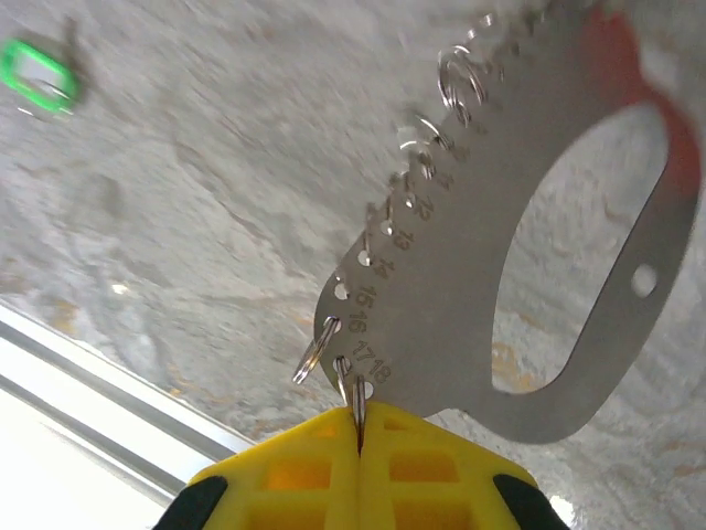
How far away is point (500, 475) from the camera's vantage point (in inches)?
2.49

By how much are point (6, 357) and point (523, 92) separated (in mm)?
288

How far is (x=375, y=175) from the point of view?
170 millimetres

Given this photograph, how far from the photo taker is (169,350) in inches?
8.07

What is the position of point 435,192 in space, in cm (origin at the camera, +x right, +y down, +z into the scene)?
(2.8, -2.6, 15.2)

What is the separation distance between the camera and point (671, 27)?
0.455ft

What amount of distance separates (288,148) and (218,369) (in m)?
0.105

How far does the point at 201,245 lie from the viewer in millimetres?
194

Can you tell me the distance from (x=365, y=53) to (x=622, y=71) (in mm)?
90

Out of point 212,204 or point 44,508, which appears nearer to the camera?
point 212,204

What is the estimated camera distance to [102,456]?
0.226 m

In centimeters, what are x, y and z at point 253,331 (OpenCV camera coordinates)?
(-4.5, 2.9, 19.2)

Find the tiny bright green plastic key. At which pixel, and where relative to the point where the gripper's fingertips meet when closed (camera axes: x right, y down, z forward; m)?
(40,75), offset (-0.153, -0.127, 0.113)

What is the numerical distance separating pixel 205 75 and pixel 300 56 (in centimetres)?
4.4

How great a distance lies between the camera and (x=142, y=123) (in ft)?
0.640

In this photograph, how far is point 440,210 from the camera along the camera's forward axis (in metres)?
0.151

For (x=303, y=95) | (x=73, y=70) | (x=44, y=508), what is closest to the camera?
(x=303, y=95)

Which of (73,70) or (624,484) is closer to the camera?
(624,484)
